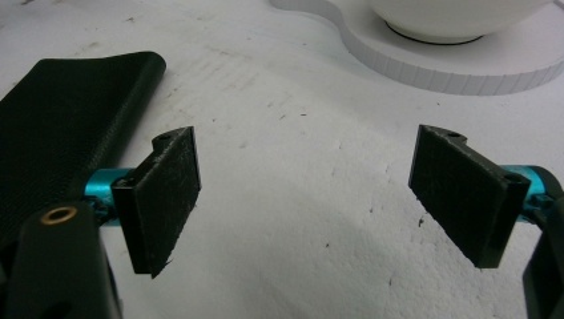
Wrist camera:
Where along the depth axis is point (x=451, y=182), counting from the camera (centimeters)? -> about 8.6 centimeters
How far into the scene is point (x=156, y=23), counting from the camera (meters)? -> about 0.283 meters
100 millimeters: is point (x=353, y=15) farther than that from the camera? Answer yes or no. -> yes
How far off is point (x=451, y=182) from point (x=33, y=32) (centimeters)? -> about 38.7 centimeters
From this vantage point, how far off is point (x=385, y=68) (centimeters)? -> about 20.0 centimeters
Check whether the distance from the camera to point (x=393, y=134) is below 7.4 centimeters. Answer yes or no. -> no
